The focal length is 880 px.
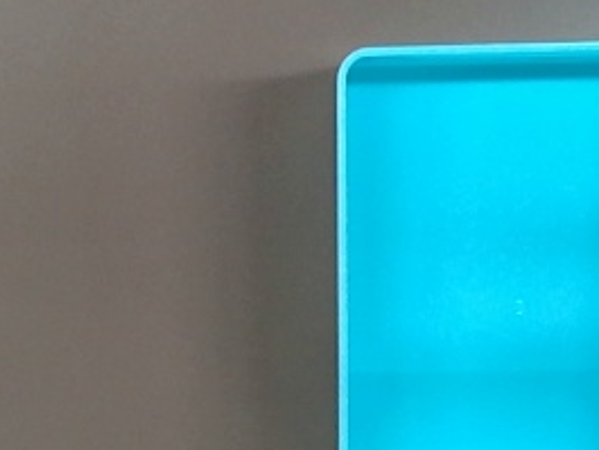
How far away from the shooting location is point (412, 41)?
51.4cm

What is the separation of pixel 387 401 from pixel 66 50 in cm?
29.2

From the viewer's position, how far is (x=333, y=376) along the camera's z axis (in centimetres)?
55.3

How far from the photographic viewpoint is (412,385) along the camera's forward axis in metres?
0.558

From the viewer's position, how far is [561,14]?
51.5 cm

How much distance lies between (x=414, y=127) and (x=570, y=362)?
181 mm

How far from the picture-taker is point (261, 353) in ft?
1.799

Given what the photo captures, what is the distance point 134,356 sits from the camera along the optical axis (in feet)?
1.786

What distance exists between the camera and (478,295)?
54.7cm

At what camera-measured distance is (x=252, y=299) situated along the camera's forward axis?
0.541m

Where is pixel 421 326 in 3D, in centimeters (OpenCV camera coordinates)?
(7.5, 6.3, 55.0)

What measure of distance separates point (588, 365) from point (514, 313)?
0.197 feet

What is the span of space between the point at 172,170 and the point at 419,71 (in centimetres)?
15.6

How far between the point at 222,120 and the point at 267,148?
31 millimetres

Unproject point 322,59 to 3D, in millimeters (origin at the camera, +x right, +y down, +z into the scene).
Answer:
(13, -96, 513)

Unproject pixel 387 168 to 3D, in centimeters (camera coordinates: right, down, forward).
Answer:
(5.2, -3.4, 52.8)

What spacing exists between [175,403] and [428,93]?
0.812 ft

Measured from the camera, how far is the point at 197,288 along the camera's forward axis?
0.538 meters
